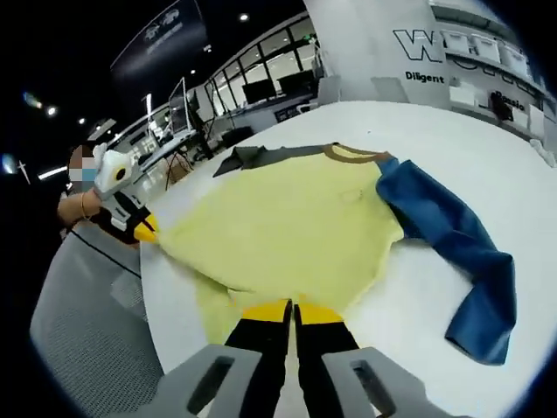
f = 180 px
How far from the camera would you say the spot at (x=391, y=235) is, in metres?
0.148 metres
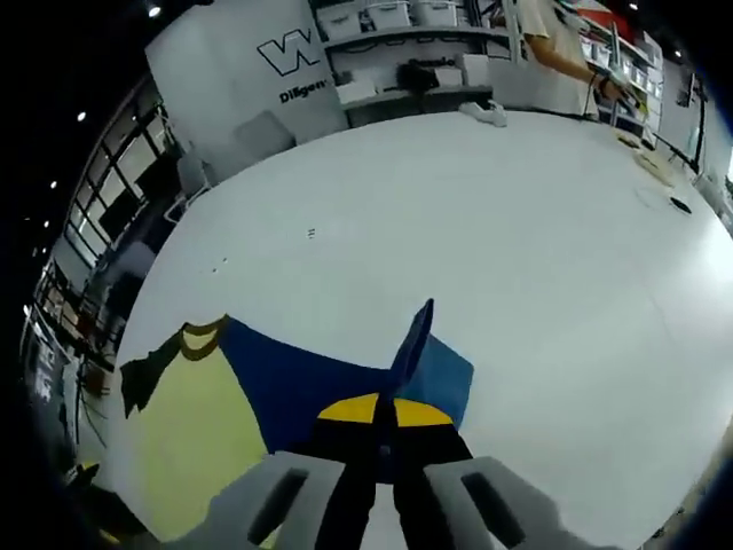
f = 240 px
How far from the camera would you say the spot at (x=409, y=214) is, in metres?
0.361 metres
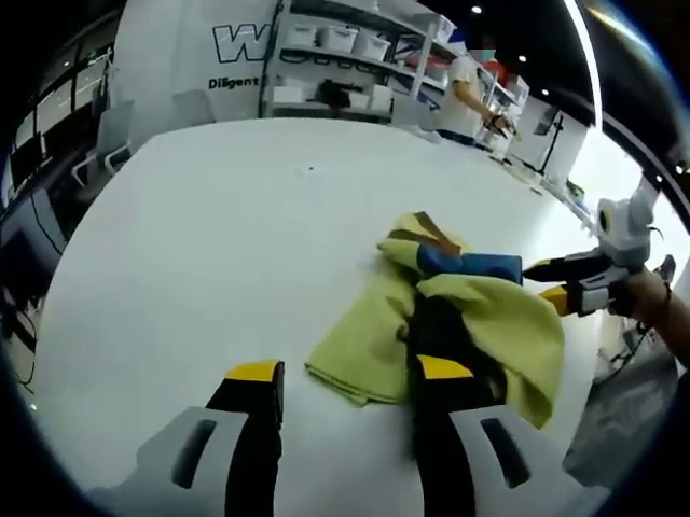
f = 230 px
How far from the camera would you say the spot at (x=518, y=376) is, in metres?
0.110 metres
